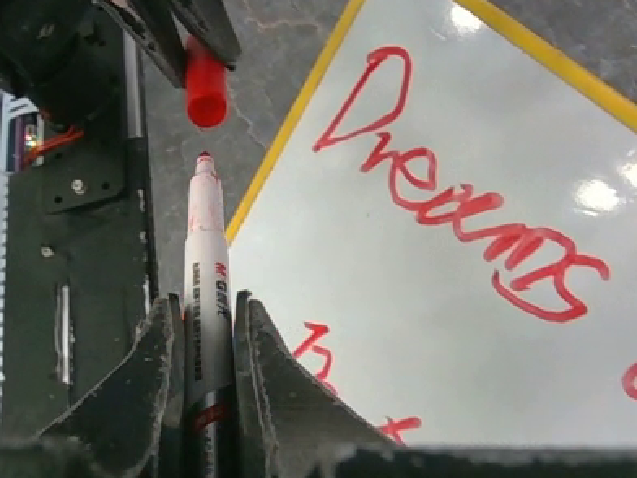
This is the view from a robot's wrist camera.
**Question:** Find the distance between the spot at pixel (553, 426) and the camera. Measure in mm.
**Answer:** Depth: 251 mm.

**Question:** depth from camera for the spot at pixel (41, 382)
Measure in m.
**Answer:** Roughly 0.45 m.

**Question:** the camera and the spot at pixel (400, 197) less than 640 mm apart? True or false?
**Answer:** True.

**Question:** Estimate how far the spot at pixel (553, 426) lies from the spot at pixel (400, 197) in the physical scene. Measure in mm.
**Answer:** 99 mm or so.

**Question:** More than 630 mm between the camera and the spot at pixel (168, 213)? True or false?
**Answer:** False.

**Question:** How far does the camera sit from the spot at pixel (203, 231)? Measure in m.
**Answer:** The camera is 0.16 m from the spot at pixel (203, 231).

